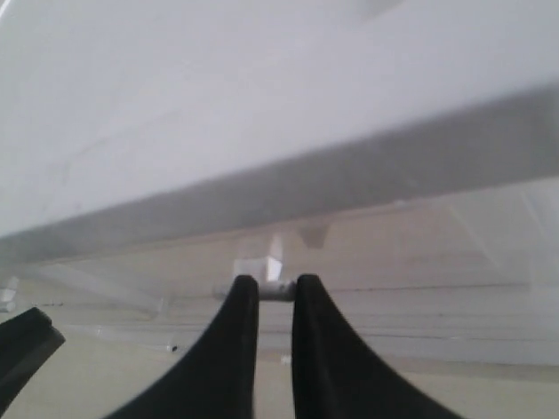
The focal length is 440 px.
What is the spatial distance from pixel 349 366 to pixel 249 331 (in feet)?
0.087

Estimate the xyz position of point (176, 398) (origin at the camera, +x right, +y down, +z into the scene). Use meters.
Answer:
(-0.015, 0.027, 0.065)

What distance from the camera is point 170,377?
0.236 ft

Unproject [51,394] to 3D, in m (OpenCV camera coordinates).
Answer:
(-0.259, 0.210, 0.510)

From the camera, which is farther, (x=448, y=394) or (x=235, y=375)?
(x=448, y=394)

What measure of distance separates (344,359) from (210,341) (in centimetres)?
2.5

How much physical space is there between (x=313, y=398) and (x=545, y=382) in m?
0.209

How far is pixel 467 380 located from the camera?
0.254 m

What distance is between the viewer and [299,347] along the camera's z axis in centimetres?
10.2

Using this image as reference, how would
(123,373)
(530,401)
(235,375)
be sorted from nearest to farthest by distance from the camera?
1. (235,375)
2. (530,401)
3. (123,373)

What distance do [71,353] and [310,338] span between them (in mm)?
514

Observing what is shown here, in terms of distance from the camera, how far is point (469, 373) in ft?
0.835

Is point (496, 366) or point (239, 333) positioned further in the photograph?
point (496, 366)

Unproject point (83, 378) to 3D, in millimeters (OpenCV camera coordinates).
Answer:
(-211, 182, 484)

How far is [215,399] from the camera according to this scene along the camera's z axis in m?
0.065

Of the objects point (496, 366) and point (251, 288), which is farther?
point (496, 366)

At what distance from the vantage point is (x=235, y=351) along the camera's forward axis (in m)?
0.082

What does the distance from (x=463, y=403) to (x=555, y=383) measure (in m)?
0.048

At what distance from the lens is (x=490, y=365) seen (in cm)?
24.9

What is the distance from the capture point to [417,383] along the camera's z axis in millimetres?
270

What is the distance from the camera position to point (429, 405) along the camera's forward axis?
0.209 ft

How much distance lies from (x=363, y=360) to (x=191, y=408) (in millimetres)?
31

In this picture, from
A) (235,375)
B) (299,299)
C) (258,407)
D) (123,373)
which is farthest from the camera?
(123,373)
